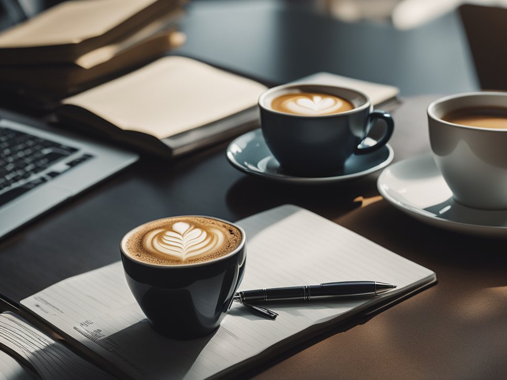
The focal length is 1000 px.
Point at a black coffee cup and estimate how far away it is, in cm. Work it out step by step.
Pixel: (319, 131)
Opposite edges: (262, 132), (393, 127)
Size in pixels = sqrt((393 - 262)^2 + (132 - 127)^2) = 131 px
Actual size: about 9.8 cm
Distance = focal length * actual size / size in pixels = 1000 * 9.8 / 131 = 74.8 cm
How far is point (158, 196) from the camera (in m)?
0.748
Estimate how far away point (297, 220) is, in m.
0.693
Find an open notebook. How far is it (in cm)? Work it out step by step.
Pixel: (182, 105)
Opposite edges: (59, 115), (396, 90)
Size in pixels = sqrt((396 - 59)^2 + (115 - 90)^2) = 338 px
Actual size: about 29.7 cm
Distance = focal length * actual size / size in pixels = 1000 * 29.7 / 338 = 87.9 cm
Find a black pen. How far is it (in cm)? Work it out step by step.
Pixel: (312, 291)
Opposite edges: (233, 299), (395, 286)
Size in pixels = sqrt((395 - 233)^2 + (299 - 286)^2) = 163 px
Actual size: about 9.8 cm
Distance = focal length * actual size / size in pixels = 1000 * 9.8 / 163 = 60.1 cm
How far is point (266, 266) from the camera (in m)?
0.640
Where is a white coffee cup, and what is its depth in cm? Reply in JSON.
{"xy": [499, 149], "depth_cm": 67.2}
